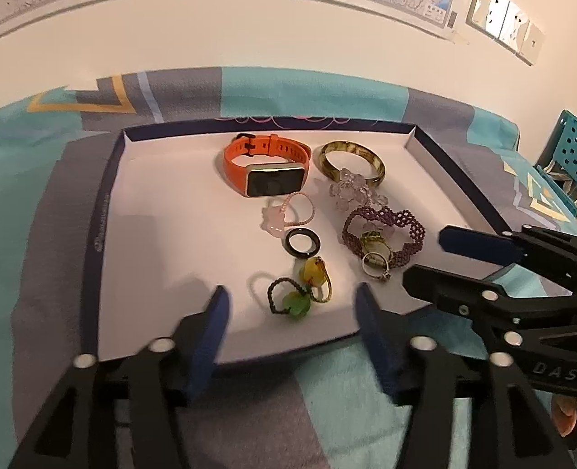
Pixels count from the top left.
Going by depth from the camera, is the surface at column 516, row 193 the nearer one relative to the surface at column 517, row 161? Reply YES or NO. YES.
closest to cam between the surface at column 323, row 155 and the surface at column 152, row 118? The surface at column 323, row 155.
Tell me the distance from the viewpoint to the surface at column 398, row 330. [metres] Approximately 0.085 m.
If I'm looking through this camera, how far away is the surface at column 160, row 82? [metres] Approximately 0.238 m.
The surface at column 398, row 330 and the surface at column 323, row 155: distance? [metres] Approximately 0.176 m.
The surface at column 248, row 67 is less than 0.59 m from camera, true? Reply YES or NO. YES.
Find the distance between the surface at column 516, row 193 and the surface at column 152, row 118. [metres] Approximately 0.474 m.
